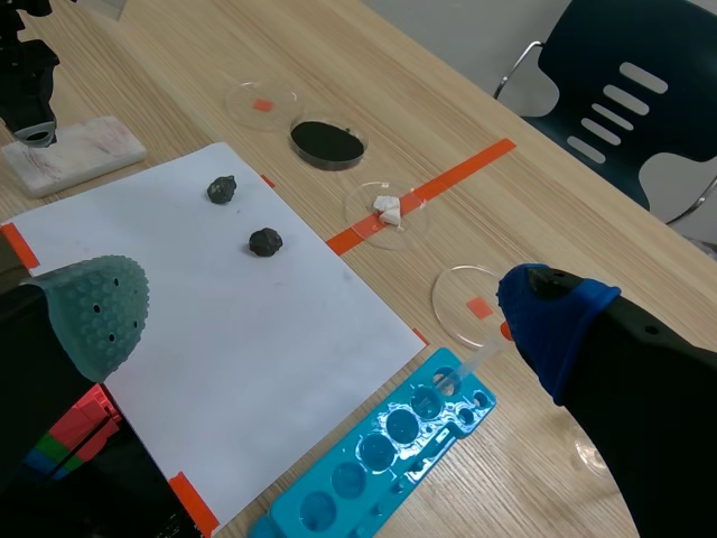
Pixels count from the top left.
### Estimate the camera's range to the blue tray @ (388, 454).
roughly 9.6in

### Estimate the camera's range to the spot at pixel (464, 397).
roughly 10.7in

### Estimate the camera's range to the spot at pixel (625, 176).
roughly 42.3in

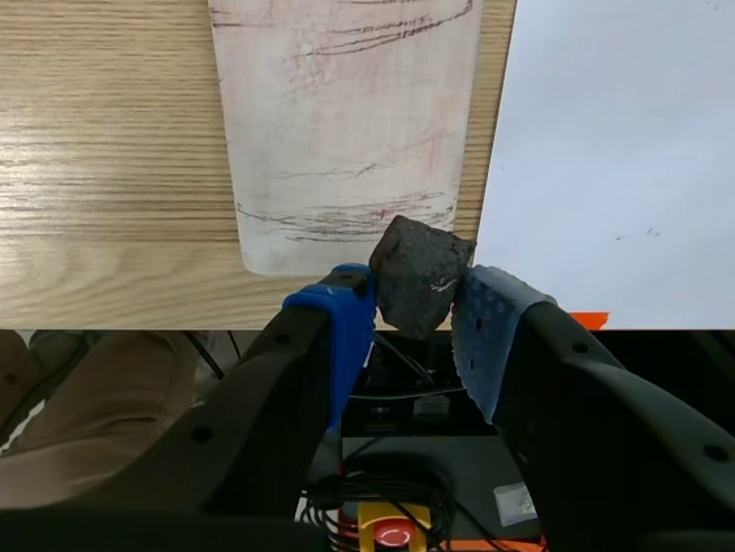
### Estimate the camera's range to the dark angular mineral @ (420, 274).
roughly 4.9in

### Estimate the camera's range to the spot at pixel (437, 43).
roughly 4.7in

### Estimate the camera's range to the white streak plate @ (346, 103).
roughly 4.9in

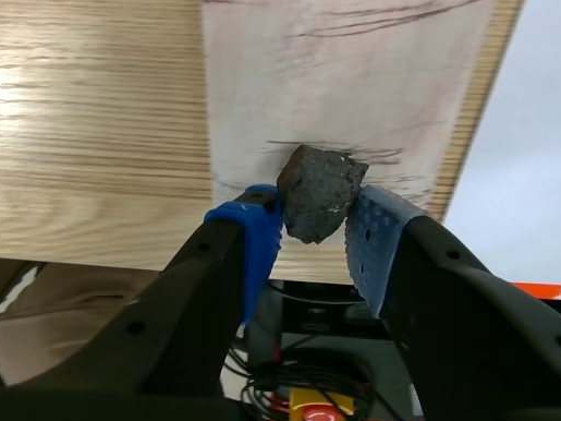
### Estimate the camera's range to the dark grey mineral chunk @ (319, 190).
roughly 5.0in

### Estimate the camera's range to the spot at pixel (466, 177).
roughly 5.1in

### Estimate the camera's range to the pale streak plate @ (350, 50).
roughly 3.7in

